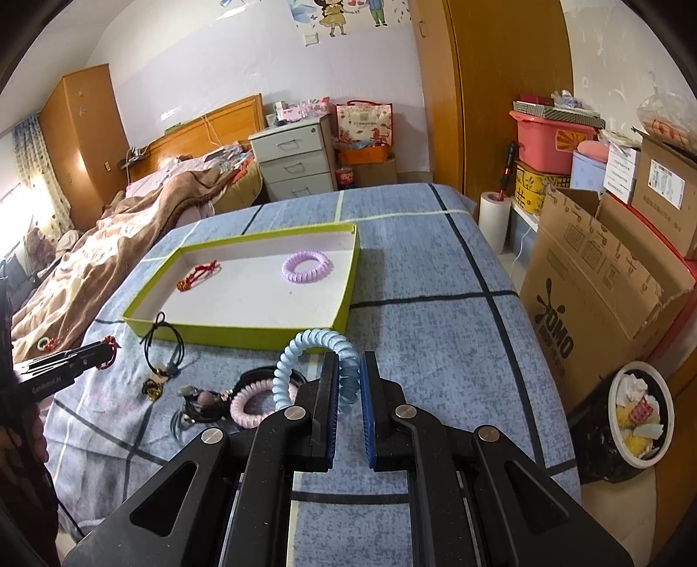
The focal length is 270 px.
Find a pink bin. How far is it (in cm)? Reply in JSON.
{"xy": [548, 142], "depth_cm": 60.6}
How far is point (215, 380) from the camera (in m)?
0.205
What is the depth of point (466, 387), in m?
0.165
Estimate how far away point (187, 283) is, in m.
0.315
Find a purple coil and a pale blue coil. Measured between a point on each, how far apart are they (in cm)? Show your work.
Purple coil: pixel (320, 270), depth ~ 28.1 cm
Pale blue coil: pixel (330, 339), depth ~ 13.7 cm
Gap in the image plane ~ 5.1 cm
Depth gap = 28.1 - 13.7 = 14.4 cm
Total distance = sqrt(gap in the image plane**2 + depth gap**2) = sqrt(5.1**2 + 14.4**2) = 15.3 cm
